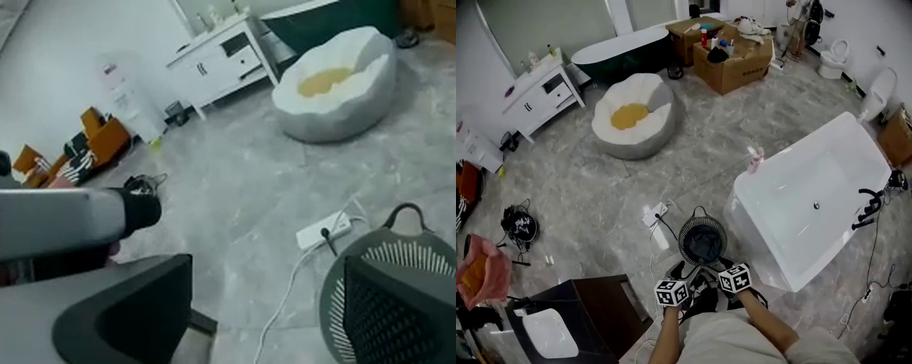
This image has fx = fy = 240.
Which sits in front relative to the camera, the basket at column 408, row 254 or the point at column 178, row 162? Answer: The basket at column 408, row 254
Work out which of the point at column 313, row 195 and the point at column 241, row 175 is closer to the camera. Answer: The point at column 313, row 195
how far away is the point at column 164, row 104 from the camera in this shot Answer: 3.22 m
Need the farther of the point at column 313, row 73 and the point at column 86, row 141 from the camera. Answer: The point at column 86, row 141
